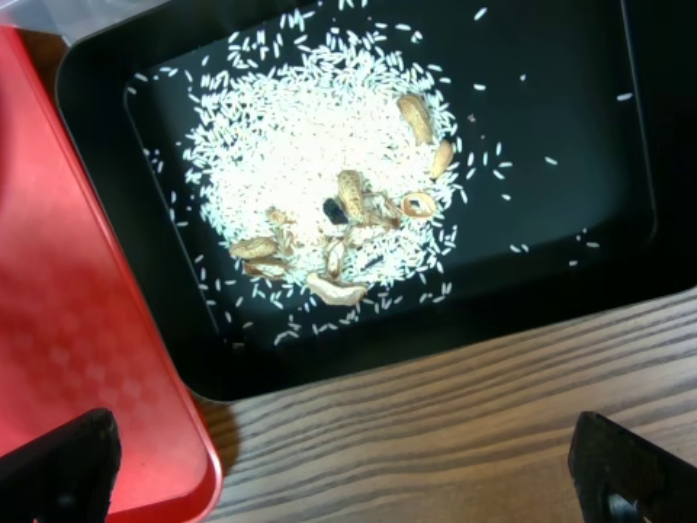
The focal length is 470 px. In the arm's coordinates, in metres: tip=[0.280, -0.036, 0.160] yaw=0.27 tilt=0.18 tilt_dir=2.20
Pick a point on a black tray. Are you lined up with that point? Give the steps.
Black tray: pixel (630, 196)
Spot straight below the gripper: (365, 247)
Gap right in the picture ~ 0.134 m
Gap up in the picture ~ 0.029 m
Picture right, in the arm's axes = (cos(yaw), sin(yaw)) = (cos(0.27), sin(0.27)) = (0.964, 0.267)
Picture up, in the arm's axes = (-sin(yaw), cos(yaw)) = (-0.267, 0.964)
Move = gap right * picture right + gap up * picture up = 0.134 * (0.964, 0.267) + 0.029 * (-0.267, 0.964) = (0.121, 0.064) m
New position = tip + move = (0.280, -0.036) + (0.121, 0.064) = (0.401, 0.028) m
Length of the move = sqrt(0.121**2 + 0.064**2) = 0.137 m
Lined up (within 0.02 m)? 0.137 >= 0.02, so no
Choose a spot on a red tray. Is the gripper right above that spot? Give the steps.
Red tray: pixel (23, 343)
Spot straight below the gripper: (365, 247)
Gap right in the picture ~ -0.215 m
Gap up in the picture ~ -0.068 m
Picture right, in the arm's axes = (cos(yaw), sin(yaw)) = (cos(0.27), sin(0.27)) = (0.964, 0.267)
Picture up, in the arm's axes = (-sin(yaw), cos(yaw)) = (-0.267, 0.964)
Move = gap right * picture right + gap up * picture up = -0.215 * (0.964, 0.267) + (-0.068) * (-0.267, 0.964) = (-0.189, -0.123) m
New position = tip + move = (0.280, -0.036) + (-0.189, -0.123) = (0.091, -0.159) m
Length of the move = sqrt((-0.189)**2 + (-0.123)**2) = 0.225 m
Lined up (within 0.02 m)? 0.225 >= 0.02, so no
